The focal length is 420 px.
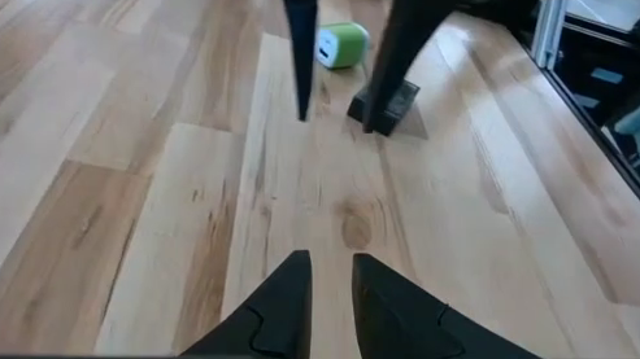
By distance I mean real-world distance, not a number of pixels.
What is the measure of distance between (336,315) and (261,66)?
207 mm

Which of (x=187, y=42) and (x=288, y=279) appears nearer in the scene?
(x=288, y=279)

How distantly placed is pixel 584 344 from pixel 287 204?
0.17 metres

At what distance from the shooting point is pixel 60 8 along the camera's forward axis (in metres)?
0.30

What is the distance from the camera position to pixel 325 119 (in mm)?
297

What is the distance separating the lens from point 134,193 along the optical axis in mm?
202

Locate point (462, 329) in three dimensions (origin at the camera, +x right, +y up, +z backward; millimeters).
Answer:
(22, -24, -66)

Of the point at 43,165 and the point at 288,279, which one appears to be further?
the point at 43,165

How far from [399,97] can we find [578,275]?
0.543ft

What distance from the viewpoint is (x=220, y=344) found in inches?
2.37

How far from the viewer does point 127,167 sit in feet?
0.69

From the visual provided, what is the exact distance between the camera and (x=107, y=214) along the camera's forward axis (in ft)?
0.62

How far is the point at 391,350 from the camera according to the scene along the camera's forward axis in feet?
0.24

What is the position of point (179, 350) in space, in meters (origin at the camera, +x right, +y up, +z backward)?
(-0.054, -0.066, -0.155)

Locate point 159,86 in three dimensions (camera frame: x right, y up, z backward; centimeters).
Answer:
(-10.4, 6.0, -26.8)

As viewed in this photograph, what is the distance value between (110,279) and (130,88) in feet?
0.45

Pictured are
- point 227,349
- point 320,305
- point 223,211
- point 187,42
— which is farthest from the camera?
point 187,42

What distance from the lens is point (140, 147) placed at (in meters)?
0.23

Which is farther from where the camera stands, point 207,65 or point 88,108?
point 207,65

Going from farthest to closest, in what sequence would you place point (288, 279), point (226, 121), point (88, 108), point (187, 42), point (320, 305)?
point (187, 42) > point (226, 121) > point (88, 108) > point (320, 305) > point (288, 279)

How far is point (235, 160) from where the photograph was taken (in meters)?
0.24

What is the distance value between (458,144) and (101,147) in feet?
0.81

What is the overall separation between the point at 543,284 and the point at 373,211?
0.11 m
